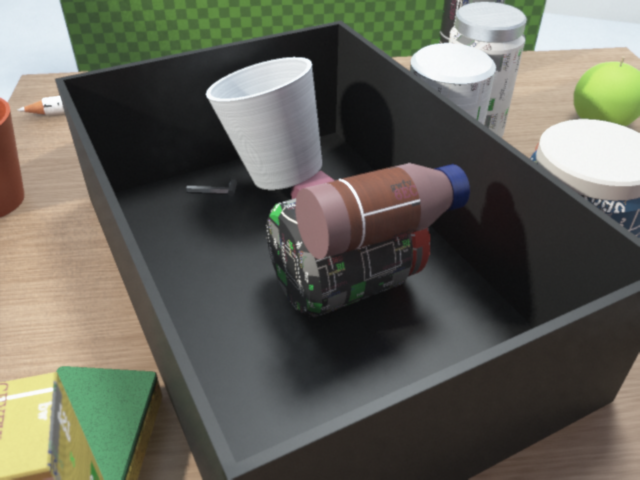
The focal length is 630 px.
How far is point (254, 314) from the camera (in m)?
0.47
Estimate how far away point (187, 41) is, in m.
1.05
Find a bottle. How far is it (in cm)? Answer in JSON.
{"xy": [376, 206], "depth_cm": 38.0}
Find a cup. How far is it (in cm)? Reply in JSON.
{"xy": [272, 120], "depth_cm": 49.5}
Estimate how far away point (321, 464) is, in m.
0.28
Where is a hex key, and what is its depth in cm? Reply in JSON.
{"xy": [213, 189], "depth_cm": 57.7}
